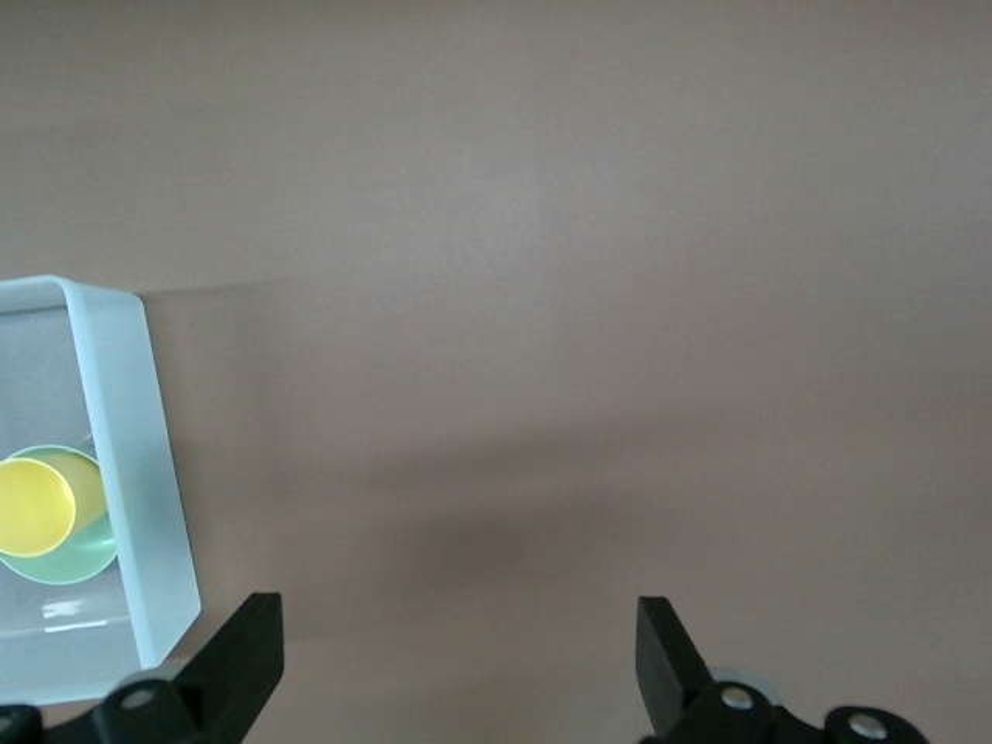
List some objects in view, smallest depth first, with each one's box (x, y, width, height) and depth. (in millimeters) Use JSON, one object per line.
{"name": "yellow cup", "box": [0, 446, 107, 112], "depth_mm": 458}
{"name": "green bowl", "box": [0, 445, 116, 139], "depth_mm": 502}
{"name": "light blue plastic bin", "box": [0, 276, 200, 429], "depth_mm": 533}

